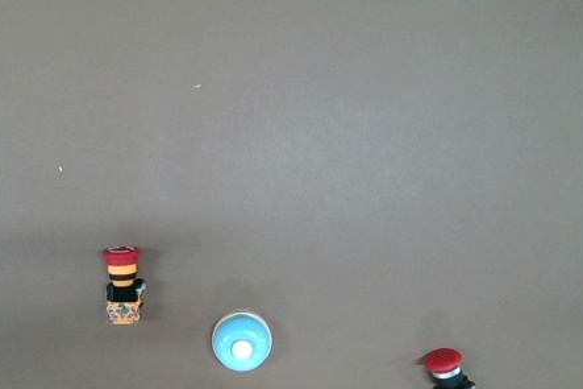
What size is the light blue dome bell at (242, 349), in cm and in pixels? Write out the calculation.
Physical size: about 6.3 cm
Edge pixels: (242, 310), (242, 371)
Size in the image = 371 - 310 = 61 px
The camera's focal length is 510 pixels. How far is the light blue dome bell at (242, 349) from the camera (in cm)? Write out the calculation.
Depth = focal length * physical size / size in the image = 510 * 6.3 / 61 = 52.7 cm
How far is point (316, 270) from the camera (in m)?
0.544
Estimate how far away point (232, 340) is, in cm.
52.4
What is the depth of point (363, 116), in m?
0.519
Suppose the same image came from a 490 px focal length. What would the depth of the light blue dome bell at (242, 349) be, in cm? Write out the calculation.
Depth = focal length * physical size / size in the image = 490 * 6.3 / 61 = 50.6 cm
